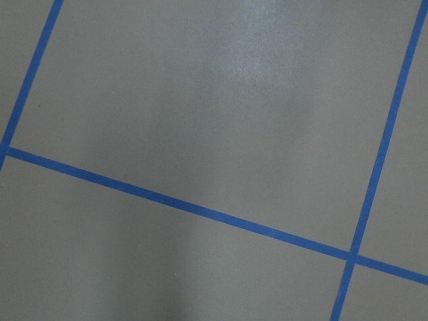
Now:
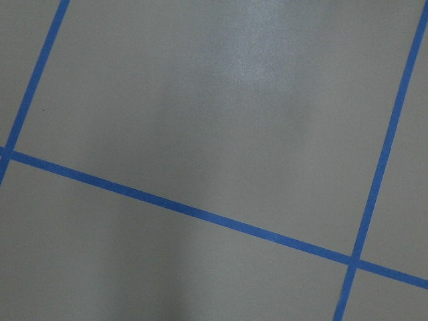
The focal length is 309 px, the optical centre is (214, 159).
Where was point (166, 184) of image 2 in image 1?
[163, 180]
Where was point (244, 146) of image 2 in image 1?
[241, 142]
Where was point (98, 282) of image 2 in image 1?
[95, 279]
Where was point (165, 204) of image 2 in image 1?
[162, 200]
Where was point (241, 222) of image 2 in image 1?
[239, 218]
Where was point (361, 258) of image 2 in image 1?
[359, 253]
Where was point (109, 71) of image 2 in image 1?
[105, 67]
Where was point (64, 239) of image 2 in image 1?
[61, 236]
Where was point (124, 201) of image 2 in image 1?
[121, 197]
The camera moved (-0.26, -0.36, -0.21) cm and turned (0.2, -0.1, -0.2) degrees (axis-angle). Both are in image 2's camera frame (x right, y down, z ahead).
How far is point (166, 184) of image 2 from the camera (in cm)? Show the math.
Same point in image 1: (163, 180)
Lens distortion: small
Corrected for the turn = (163, 180) rotated by (-0.2, 0.1, 0.2) degrees = (163, 181)
Shift in x = 163 - 166 = -3 px, too small to triangulate
Depth by eye ~ 34.6 cm
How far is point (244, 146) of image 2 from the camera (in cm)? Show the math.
Same point in image 1: (241, 142)
Lens distortion: small
Corrected for the turn = (241, 142) rotated by (-0.2, 0.1, 0.2) degrees = (242, 143)
Shift in y = 143 - 146 = -3 px, too small to triangulate
Depth by eye ~ 35.2 cm
